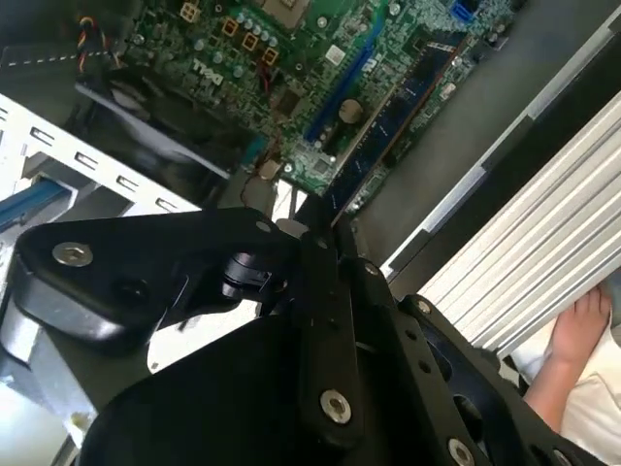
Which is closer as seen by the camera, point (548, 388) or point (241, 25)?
point (241, 25)

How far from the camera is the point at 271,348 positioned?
7.9cm

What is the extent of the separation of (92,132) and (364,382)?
0.197m

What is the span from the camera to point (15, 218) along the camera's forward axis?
289 mm

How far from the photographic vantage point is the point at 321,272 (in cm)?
10.2

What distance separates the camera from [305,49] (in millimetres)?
312

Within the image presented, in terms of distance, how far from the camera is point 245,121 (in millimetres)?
341

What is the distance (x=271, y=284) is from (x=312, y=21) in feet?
0.868

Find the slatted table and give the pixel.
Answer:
[524,263]

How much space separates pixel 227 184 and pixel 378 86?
17.0cm

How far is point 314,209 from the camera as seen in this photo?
5.78 inches

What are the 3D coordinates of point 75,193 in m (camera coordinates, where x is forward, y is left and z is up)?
(0.340, 0.210, 0.035)

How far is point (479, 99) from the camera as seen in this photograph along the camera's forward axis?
0.288 metres

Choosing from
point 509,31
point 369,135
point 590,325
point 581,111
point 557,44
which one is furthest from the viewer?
point 590,325

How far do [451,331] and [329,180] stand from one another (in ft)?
0.889

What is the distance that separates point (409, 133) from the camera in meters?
0.344

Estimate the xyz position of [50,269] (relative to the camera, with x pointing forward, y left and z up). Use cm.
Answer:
(6.5, 4.5, -0.6)

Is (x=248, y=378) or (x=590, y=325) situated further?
(x=590, y=325)
